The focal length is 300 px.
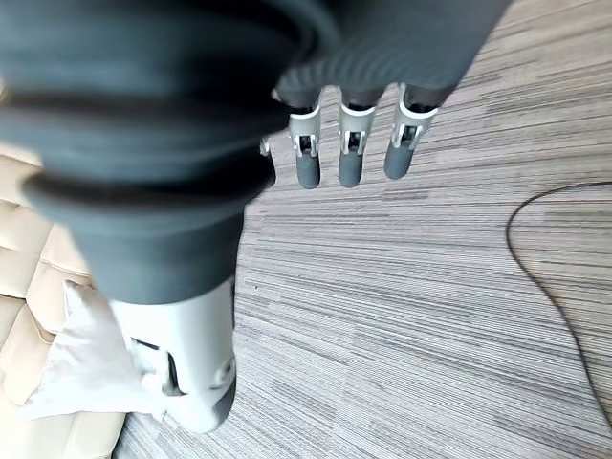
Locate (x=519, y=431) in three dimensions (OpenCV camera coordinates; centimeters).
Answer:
(36.8, 30.5, 48.9)

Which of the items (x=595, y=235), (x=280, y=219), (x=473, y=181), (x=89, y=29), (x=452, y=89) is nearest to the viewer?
(x=89, y=29)

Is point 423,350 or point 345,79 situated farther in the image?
point 423,350

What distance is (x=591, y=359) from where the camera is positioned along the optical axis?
465mm

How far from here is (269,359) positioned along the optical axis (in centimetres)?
84.2

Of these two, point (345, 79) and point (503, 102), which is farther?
point (503, 102)

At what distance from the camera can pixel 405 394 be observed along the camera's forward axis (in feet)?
1.998

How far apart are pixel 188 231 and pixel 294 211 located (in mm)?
915

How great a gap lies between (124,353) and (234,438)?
424 millimetres

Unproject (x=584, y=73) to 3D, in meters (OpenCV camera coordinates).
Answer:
(0.573, -0.332, 0.586)

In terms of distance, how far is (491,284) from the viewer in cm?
57.8

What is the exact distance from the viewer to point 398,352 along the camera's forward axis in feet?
2.108

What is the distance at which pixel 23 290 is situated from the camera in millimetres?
1290

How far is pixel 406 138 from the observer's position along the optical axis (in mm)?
144

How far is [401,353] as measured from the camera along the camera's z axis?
2.097 feet

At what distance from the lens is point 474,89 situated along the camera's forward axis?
72.0 centimetres

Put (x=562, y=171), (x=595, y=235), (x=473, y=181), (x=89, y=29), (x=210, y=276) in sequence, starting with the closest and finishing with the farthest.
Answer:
(x=89, y=29), (x=210, y=276), (x=595, y=235), (x=562, y=171), (x=473, y=181)

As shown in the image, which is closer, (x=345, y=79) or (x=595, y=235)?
(x=345, y=79)

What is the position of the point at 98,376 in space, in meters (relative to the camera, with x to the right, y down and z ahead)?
(-0.568, 0.392, 0.895)

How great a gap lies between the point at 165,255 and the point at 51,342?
119.8 centimetres

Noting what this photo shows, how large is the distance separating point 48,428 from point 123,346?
0.341 m

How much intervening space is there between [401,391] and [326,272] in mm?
325

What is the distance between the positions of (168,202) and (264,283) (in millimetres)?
905
